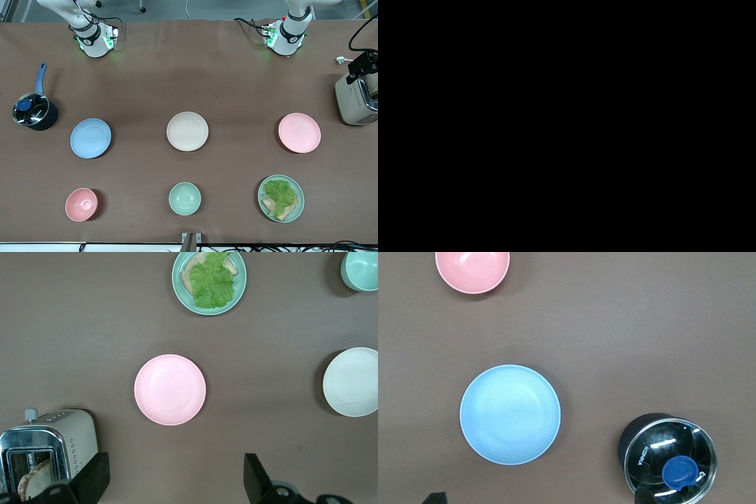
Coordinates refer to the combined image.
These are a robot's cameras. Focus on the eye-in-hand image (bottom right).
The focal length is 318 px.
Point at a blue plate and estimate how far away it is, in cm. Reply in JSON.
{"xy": [510, 414], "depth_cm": 65.3}
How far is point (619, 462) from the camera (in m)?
0.663
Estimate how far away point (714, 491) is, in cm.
67.4
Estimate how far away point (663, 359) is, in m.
0.653
